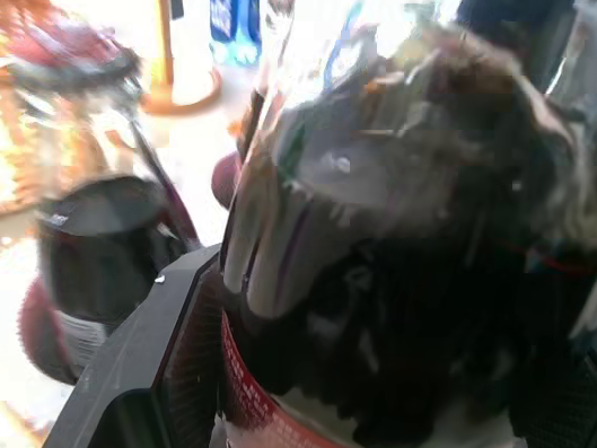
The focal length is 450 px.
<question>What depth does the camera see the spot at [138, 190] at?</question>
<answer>0.140 m.</answer>
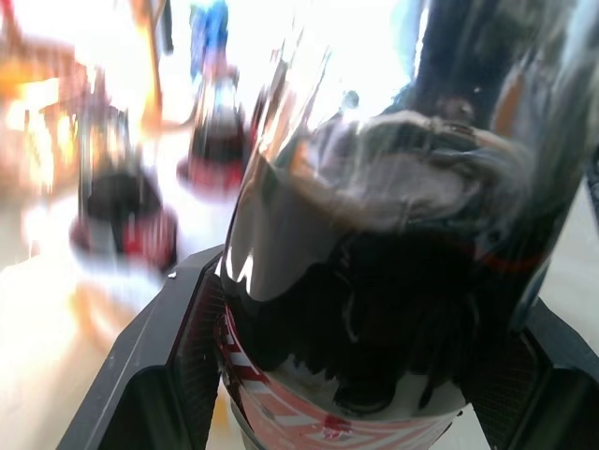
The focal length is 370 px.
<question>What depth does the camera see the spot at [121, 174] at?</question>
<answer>0.212 m.</answer>
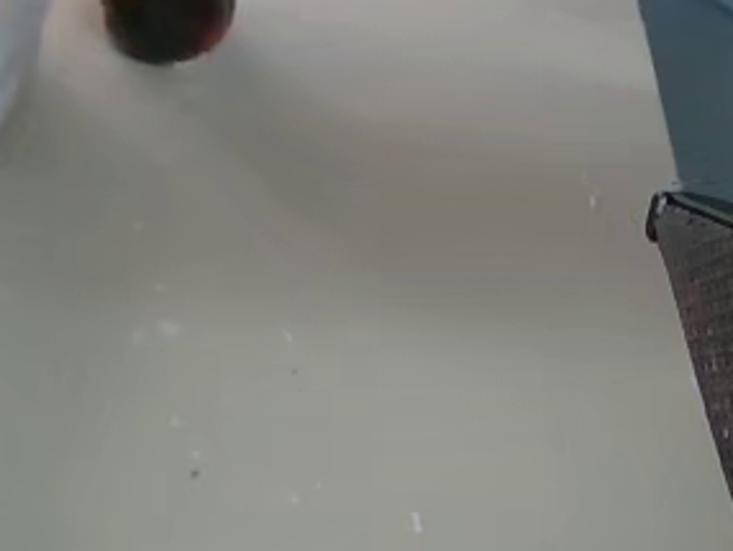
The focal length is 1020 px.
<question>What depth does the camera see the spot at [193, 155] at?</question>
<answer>0.365 m.</answer>
